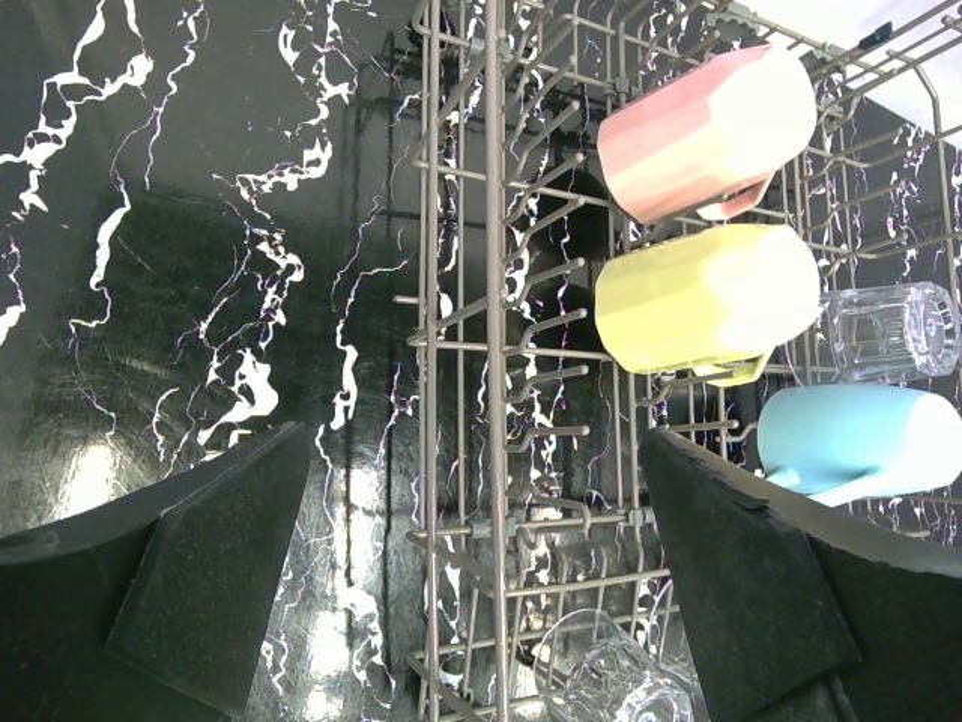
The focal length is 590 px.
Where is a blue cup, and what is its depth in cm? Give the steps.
Position in the image: (847, 442)
Edge pixels: (859, 385), (859, 497)
Size in the image = 497 − 385 = 112 px
True size ≈ 7.6 cm
Depth = focal length × true size / size in the image = 590 × 7.6 / 112 = 40.0 cm
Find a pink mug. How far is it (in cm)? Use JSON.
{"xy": [713, 134], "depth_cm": 33.5}
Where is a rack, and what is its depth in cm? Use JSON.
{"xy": [519, 74], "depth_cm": 43.9}
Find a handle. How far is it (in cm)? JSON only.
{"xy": [749, 369], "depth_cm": 37.1}
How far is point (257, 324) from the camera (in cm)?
34.5
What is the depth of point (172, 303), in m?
0.33
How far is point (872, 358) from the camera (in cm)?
41.7
